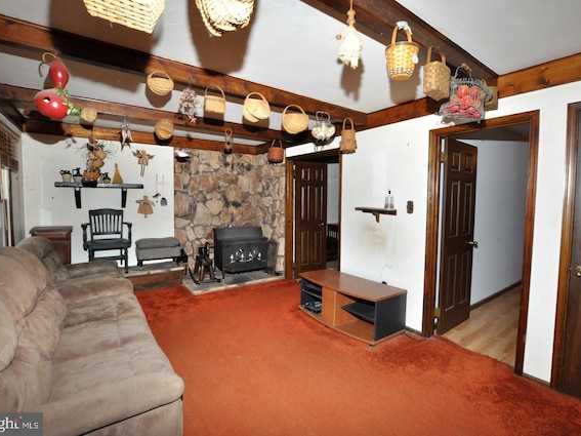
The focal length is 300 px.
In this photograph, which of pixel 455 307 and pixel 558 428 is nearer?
pixel 558 428

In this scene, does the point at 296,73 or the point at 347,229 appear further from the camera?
the point at 347,229

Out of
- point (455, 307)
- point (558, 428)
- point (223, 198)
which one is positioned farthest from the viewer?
point (223, 198)

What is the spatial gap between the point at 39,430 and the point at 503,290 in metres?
4.97

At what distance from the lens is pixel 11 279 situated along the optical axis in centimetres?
178

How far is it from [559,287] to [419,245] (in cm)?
113

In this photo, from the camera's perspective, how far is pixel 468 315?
3435mm

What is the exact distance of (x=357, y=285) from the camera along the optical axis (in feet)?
10.3

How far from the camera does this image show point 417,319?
3.06 meters

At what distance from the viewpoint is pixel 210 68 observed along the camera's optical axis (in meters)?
2.29

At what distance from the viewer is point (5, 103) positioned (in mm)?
3078

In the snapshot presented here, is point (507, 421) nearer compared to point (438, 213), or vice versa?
point (507, 421)

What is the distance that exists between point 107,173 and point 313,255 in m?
3.47

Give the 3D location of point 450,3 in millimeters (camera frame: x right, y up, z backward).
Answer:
(789, 1054, -1464)

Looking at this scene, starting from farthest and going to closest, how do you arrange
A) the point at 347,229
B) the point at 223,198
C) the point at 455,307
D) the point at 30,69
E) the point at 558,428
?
the point at 223,198
the point at 347,229
the point at 455,307
the point at 30,69
the point at 558,428

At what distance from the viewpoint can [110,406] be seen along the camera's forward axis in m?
1.25

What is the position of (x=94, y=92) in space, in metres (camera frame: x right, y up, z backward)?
(-1.83, 1.17, -2.90)

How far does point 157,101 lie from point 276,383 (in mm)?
2841

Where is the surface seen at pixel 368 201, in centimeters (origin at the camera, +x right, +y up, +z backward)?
(93, 19, -358)

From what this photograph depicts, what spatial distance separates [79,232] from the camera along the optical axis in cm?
460

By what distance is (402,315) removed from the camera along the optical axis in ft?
9.91

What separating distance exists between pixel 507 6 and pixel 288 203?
3.79m

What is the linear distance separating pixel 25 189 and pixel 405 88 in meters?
4.94
